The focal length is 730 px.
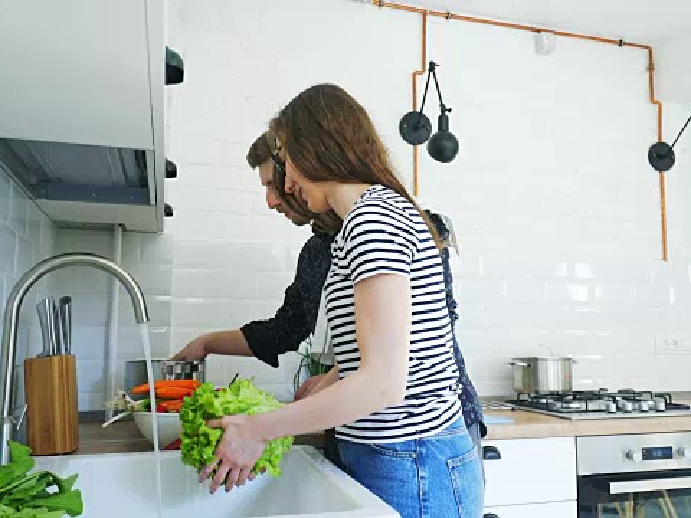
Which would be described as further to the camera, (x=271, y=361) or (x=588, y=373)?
(x=588, y=373)

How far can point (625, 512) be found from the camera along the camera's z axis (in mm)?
2088

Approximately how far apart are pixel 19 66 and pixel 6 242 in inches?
27.2

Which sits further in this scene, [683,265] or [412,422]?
[683,265]

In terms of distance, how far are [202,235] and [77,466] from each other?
4.00 feet

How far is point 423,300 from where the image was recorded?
1262 millimetres

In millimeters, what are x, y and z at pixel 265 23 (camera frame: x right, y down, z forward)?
(-293, -866, 2713)

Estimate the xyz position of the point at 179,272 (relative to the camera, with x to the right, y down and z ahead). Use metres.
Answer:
(-0.56, 0.05, 2.51)

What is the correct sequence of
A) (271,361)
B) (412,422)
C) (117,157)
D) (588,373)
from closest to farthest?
(412,422)
(117,157)
(271,361)
(588,373)

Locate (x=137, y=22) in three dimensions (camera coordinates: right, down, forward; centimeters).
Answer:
(-22, -25, 79)

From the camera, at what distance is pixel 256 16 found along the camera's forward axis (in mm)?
2705

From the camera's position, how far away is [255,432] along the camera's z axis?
1.16 metres

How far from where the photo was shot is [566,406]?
7.45 feet

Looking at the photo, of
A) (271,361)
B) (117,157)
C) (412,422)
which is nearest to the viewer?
(412,422)

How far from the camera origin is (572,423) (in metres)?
2.06

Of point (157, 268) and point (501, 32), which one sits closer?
point (157, 268)

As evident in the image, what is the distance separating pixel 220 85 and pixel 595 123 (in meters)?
1.56

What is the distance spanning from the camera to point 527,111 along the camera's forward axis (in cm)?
299

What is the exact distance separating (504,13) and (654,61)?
733mm

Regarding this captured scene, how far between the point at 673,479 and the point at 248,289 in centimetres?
147

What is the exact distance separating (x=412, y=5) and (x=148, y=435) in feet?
6.59

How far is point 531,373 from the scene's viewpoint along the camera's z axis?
2.63 meters

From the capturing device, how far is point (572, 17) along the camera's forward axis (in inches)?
117
